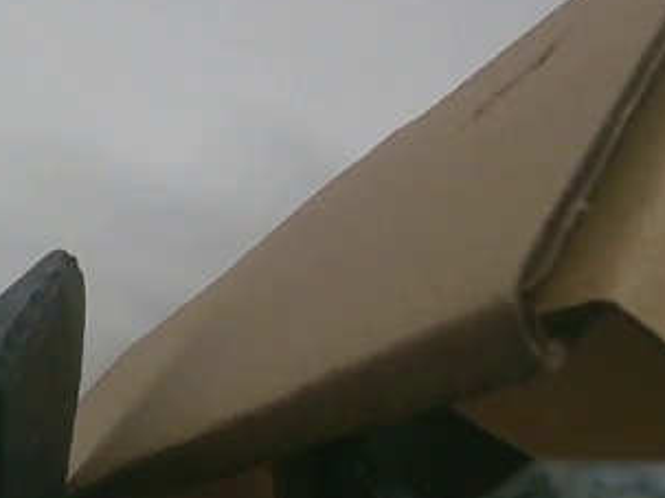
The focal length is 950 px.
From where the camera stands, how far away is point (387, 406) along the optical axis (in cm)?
8.0

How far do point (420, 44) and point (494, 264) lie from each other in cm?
26.2

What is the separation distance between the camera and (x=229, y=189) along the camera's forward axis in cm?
26.1

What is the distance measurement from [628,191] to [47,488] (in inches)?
3.21

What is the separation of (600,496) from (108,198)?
0.708 feet

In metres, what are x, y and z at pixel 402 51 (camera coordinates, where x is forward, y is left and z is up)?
(0.318, -0.023, 0.066)

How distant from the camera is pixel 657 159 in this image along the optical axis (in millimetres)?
71

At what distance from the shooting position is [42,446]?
11.4 centimetres

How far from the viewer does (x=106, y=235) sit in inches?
9.31

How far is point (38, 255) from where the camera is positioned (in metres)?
0.225

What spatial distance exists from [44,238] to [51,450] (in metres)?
0.118

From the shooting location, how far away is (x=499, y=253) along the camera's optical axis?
0.240 ft

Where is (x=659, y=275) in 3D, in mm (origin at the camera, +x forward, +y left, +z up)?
(66, -21, -2)

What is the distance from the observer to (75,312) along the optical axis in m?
0.138

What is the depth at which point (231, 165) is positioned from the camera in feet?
0.869

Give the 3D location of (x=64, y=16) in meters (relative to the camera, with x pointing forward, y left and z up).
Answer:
(0.256, 0.075, 0.065)

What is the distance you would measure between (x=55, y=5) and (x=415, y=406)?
21.4 centimetres
